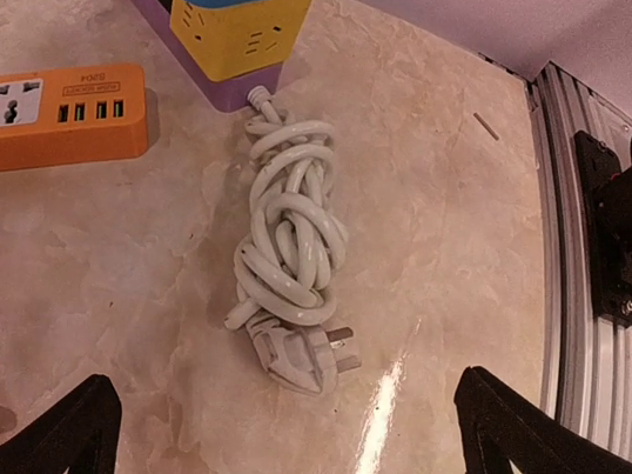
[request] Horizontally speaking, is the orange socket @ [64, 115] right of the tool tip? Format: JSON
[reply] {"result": false}
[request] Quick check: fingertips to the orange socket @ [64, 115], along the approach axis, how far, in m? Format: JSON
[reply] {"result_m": 0.137}
